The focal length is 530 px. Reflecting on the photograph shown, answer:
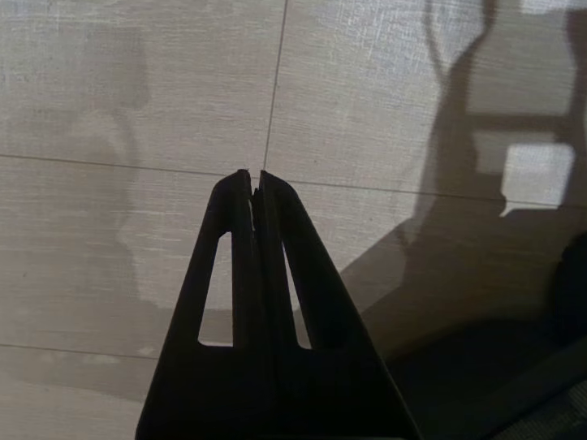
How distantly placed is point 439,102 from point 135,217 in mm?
268

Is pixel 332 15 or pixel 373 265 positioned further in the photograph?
pixel 373 265

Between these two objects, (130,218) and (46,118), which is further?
(130,218)

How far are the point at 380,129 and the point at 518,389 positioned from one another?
21.4cm

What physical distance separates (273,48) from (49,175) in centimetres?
21.4

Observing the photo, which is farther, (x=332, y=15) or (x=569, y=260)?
(x=569, y=260)

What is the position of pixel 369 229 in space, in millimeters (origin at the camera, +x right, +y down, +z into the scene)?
(64, 8, 481)

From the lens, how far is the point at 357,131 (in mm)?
444

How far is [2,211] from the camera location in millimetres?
430

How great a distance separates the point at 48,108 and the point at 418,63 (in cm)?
29.6

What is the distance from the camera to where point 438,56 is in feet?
1.407

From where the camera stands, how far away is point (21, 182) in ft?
1.385

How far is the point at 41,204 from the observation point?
43.2cm

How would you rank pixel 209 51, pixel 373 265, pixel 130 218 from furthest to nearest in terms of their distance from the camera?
1. pixel 373 265
2. pixel 130 218
3. pixel 209 51

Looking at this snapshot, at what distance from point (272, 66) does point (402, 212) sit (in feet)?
0.560

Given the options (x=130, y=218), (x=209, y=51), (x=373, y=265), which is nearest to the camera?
(x=209, y=51)

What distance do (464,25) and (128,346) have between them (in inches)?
15.89

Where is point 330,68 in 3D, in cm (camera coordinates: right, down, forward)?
(2.7, -11.9, 42.0)

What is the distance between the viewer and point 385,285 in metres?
0.507

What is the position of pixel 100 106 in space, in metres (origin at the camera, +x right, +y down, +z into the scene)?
(-0.156, -0.092, 0.407)

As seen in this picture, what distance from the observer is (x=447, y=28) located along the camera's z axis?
42.1 centimetres

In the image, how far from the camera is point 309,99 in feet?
1.405

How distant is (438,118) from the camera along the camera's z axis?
44.9 centimetres
